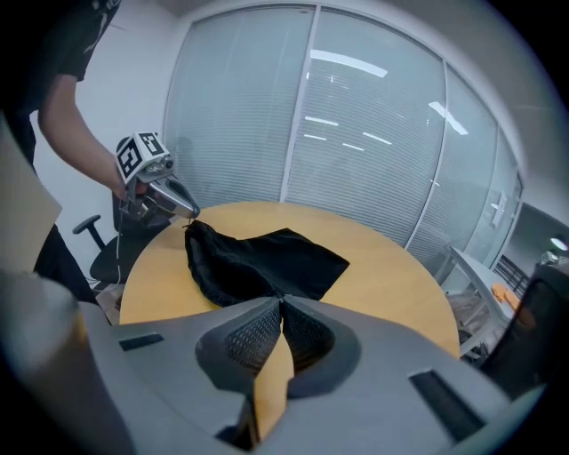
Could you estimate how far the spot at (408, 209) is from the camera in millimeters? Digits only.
783

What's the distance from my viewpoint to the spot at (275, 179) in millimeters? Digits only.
842

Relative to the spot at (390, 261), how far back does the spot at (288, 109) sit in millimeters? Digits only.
239

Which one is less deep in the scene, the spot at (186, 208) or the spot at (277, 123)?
spot at (186, 208)

